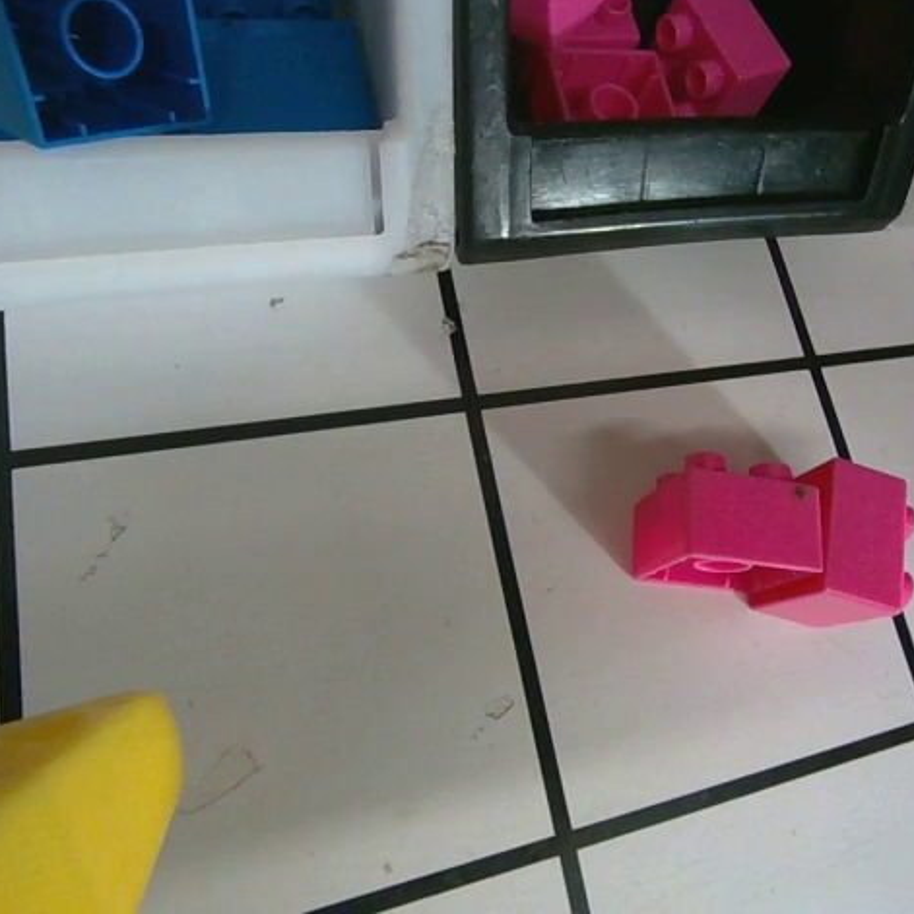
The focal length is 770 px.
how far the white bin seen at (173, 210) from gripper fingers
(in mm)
116 millimetres
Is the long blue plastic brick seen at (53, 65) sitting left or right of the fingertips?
left
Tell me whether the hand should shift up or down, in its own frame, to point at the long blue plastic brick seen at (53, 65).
up
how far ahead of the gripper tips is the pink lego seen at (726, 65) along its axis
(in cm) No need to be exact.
15 centimetres
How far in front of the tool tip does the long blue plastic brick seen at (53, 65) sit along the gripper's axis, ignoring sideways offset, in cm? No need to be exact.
7 centimetres
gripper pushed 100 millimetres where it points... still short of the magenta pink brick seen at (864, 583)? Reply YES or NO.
NO
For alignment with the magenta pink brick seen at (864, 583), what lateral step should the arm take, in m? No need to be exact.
0.07 metres right
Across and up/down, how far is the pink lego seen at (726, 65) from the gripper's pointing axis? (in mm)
45 millimetres right; 74 millimetres up
